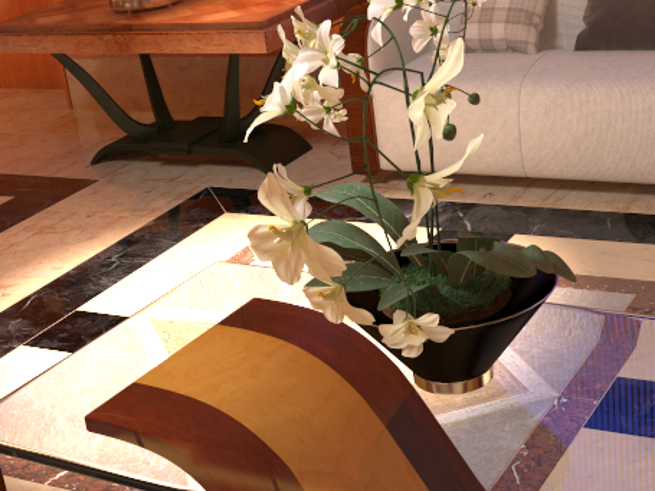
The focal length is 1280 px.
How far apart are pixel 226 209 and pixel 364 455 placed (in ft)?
8.65

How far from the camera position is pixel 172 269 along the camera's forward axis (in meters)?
3.88

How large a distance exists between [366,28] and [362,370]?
2.36 m

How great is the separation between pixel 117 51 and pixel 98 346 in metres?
2.46

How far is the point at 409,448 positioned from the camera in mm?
1773

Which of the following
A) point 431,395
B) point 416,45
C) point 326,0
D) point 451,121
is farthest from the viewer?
point 326,0

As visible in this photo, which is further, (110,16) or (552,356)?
(110,16)

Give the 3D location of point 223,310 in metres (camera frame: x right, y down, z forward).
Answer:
(-0.19, 0.12, 2.30)

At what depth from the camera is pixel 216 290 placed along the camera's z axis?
2395 mm

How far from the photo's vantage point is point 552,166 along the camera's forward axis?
4006 millimetres

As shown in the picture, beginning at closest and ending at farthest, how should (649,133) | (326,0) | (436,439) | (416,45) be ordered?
1. (436,439)
2. (416,45)
3. (649,133)
4. (326,0)

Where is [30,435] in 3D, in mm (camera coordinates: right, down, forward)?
(-455, 292, 1944)

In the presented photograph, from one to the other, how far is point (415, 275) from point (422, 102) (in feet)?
1.26

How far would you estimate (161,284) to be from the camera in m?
3.78

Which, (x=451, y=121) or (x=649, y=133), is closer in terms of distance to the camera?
(x=649, y=133)

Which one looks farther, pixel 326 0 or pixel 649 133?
pixel 326 0

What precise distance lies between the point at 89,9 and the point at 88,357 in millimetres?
2928

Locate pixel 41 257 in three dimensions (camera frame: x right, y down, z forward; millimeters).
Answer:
(-933, 38, 4134)

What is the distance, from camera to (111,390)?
6.74ft

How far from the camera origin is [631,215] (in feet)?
12.6

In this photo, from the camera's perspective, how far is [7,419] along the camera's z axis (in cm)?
200

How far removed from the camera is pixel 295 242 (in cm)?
154

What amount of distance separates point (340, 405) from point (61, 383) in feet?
1.63
